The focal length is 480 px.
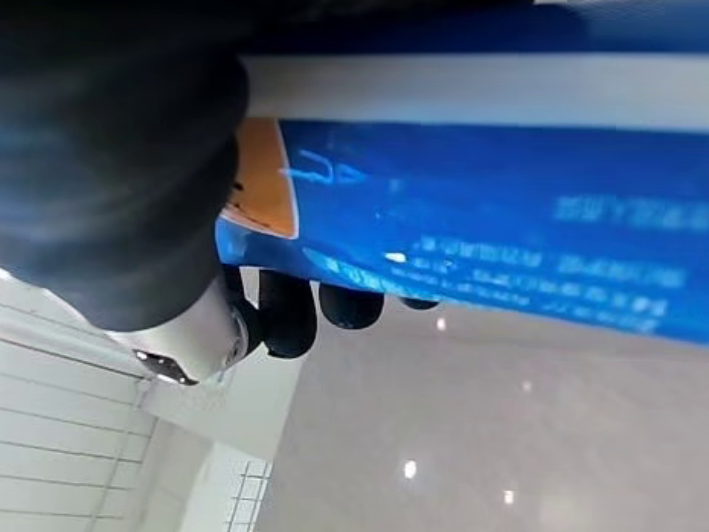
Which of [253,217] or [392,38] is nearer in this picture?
[392,38]

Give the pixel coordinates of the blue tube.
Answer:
(522, 214)

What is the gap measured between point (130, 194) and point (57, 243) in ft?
0.043

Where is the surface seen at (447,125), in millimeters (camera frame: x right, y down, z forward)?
(13, -19, 72)

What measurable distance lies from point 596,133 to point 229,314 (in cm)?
7.6

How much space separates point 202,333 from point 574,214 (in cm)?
6.9

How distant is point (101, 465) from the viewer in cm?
225.2

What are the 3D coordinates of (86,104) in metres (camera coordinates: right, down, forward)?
(-0.029, -0.017, 0.051)

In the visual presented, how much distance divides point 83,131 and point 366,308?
0.345 ft

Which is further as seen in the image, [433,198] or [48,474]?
[48,474]

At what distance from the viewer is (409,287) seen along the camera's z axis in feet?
0.295

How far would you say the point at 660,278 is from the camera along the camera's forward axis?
7.3cm

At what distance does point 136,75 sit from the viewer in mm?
54

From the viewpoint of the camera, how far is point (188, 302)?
0.083m

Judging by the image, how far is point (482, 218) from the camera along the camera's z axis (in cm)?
7.7

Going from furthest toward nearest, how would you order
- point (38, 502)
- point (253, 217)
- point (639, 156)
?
point (38, 502) > point (253, 217) > point (639, 156)

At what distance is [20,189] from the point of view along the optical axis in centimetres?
5.6

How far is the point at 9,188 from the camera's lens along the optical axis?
0.183 ft
